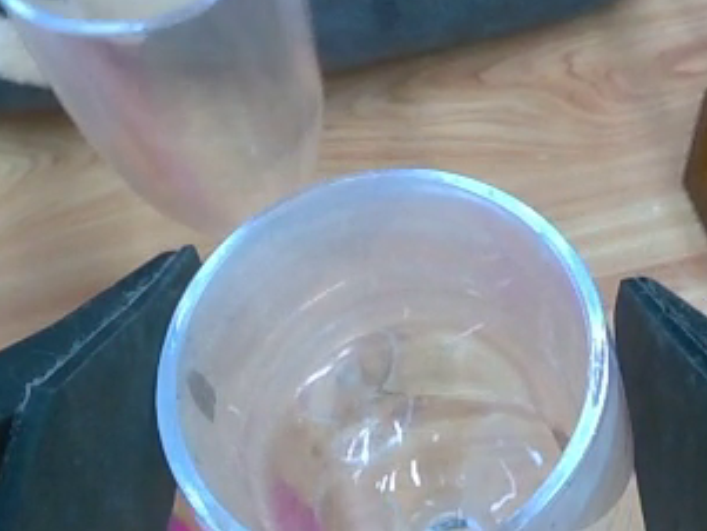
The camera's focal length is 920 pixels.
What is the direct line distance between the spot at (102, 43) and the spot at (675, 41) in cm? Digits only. 30.4
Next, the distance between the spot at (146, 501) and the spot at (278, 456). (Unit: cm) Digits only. 3.6
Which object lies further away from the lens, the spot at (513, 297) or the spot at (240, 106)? spot at (240, 106)
